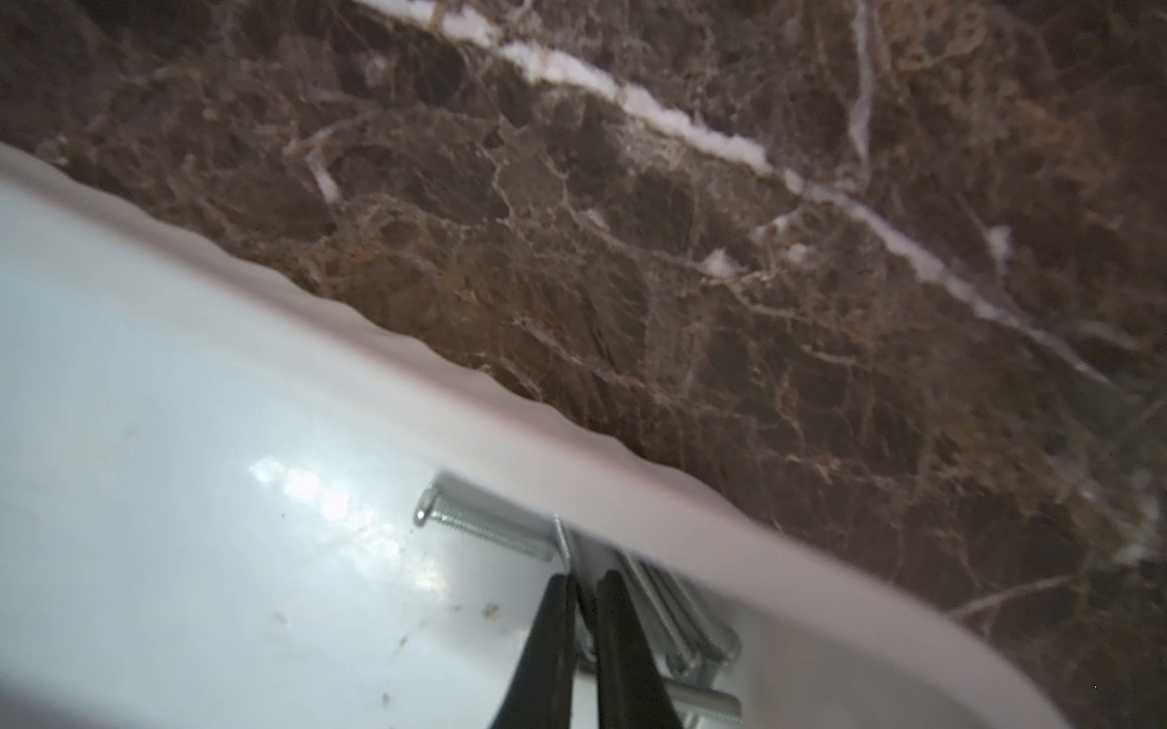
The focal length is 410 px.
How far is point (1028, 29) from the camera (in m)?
0.10
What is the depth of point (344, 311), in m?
0.10
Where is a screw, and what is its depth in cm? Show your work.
Position in the image: (439, 507)
Opposite edges: (419, 501), (545, 561)
Size in the image = sqrt((545 - 419)^2 + (561 - 501)^2) = 140 px
Actual size: about 3.3 cm
Distance = focal length * actual size / size in the image = 410 * 3.3 / 140 = 9.7 cm
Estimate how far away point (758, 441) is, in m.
0.10
